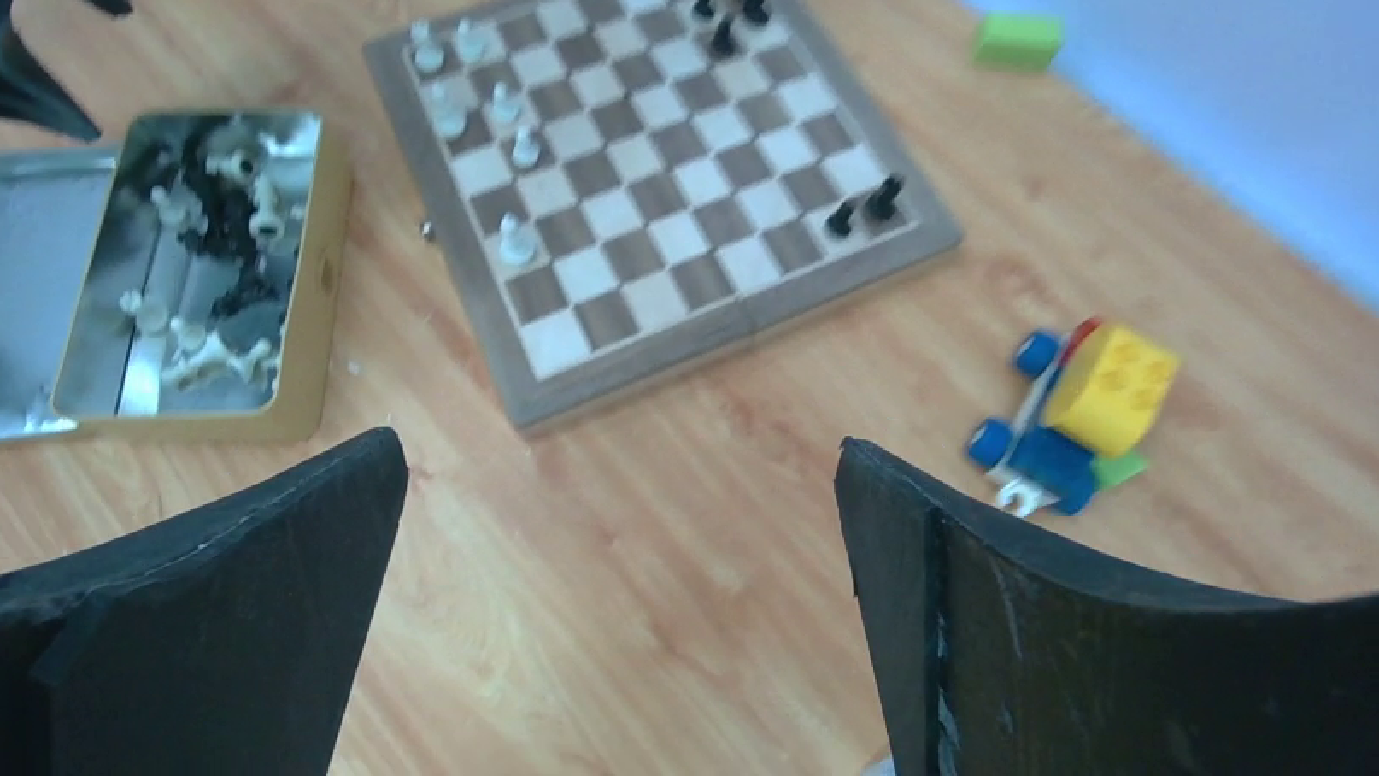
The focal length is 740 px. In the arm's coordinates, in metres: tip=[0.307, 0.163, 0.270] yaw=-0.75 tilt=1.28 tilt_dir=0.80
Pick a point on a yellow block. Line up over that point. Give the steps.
Yellow block: at (1104, 404)
Spot straight below the gripper: (617, 587)
Offset right in the picture ≈ 0.222 m
Offset up in the picture ≈ 0.070 m
Picture right, in the arm's axes = (cos(yaw), sin(yaw)) = (cos(-0.75), sin(-0.75)) = (0.732, -0.682)
Picture up, in the arm's axes = (-sin(yaw), cos(yaw)) = (0.682, 0.732)
Move = offset right × picture right + offset up × picture up = 0.222 × (0.732, -0.682) + 0.070 × (0.682, 0.732) = (0.210, -0.100) m
Goal = tip + move = (0.307, 0.163) + (0.210, -0.100) = (0.517, 0.063) m
Distance to move = √(0.210² + (-0.100)²) = 0.233 m
Lined up before moving (within 0.02 m)? 0.233 ≥ 0.02, so no
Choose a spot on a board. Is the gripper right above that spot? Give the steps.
Board: at (711, 151)
Spot straight below the gripper: (617, 587)
Offset right in the picture ≈ 0.056 m
Offset up in the picture ≈ 0.254 m
Picture right, in the arm's axes = (cos(yaw), sin(yaw)) = (cos(-0.75), sin(-0.75)) = (0.732, -0.682)
Picture up, in the arm's axes = (-sin(yaw), cos(yaw)) = (0.682, 0.732)
Move = offset right × picture right + offset up × picture up = 0.056 × (0.732, -0.682) + 0.254 × (0.682, 0.732) = (0.214, 0.148) m
Goal = tip + move = (0.307, 0.163) + (0.214, 0.148) = (0.521, 0.311) m
Distance to move = √(0.214² + 0.148²) = 0.260 m
Lined up (within 0.02 m)? 0.260 ≥ 0.02, so no
